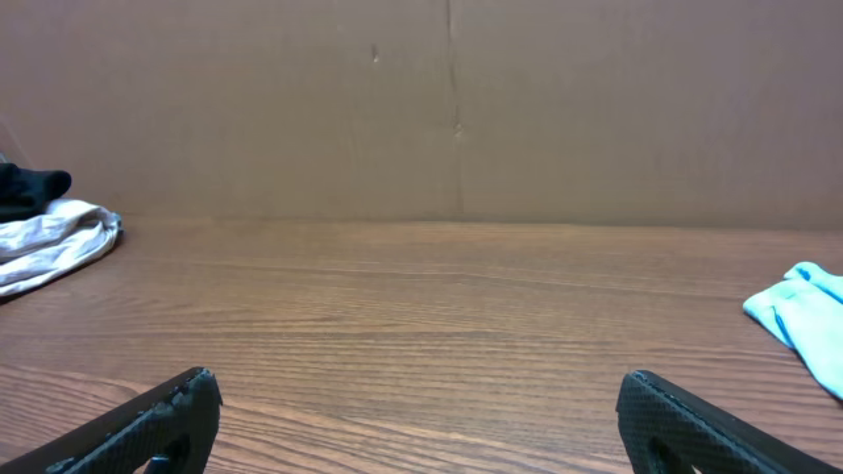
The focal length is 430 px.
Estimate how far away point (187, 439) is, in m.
0.083
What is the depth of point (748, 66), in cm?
48.3
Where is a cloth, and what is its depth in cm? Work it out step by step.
Pixel: (50, 242)
Opposite edges: (41, 215), (66, 271)
Span in pixels = √((66 - 41)² + (271 - 215)²) = 61 px
Real span ≈ 8.6 cm
Depth = focal length × real span / span in pixels = 430 × 8.6 / 61 = 60.6 cm
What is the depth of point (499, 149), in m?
0.589
